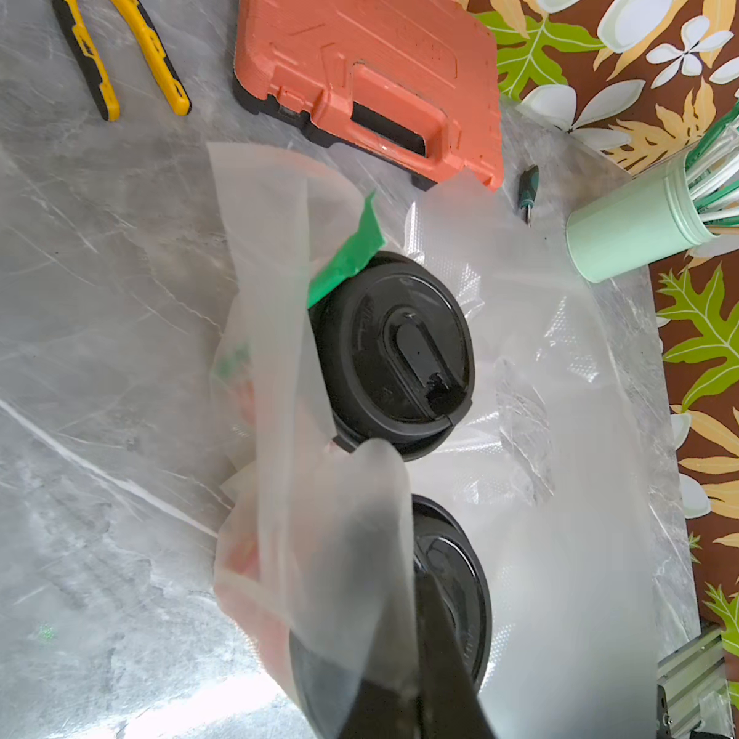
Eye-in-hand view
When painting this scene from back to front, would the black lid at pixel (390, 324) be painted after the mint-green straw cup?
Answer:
Yes.
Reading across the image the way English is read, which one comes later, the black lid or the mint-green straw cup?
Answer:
The mint-green straw cup.
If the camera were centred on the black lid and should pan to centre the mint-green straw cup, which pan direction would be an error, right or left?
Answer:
Left.
